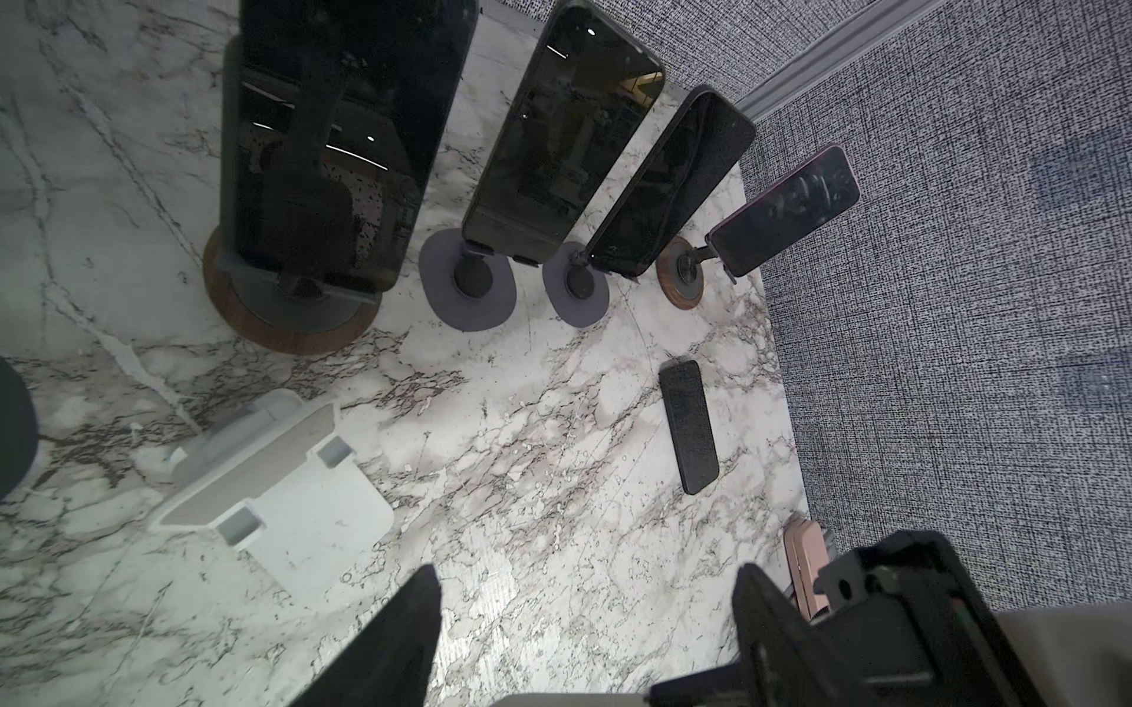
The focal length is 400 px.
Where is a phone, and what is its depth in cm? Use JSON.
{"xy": [591, 86], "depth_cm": 21.1}
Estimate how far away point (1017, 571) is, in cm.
55.2
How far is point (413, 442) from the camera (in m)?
0.289
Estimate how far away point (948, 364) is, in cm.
57.3
